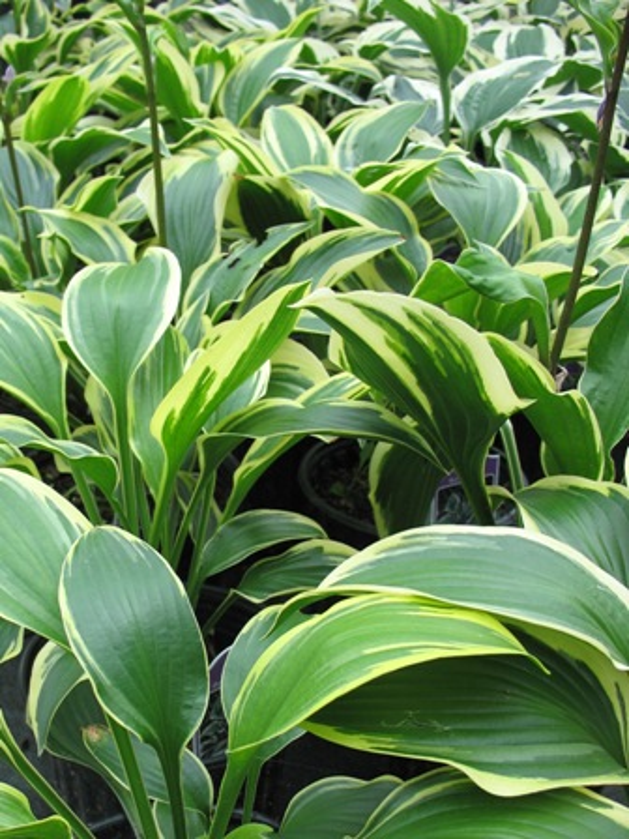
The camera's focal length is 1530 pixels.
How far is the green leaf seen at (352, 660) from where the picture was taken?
Its depth is about 93 centimeters.
